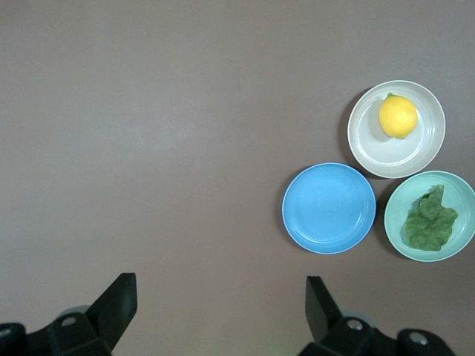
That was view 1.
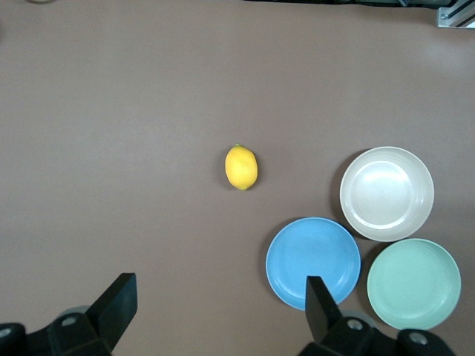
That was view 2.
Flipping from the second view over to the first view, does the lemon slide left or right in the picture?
right
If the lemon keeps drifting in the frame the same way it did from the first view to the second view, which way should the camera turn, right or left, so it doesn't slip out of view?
left
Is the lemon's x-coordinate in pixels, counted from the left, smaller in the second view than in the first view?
yes
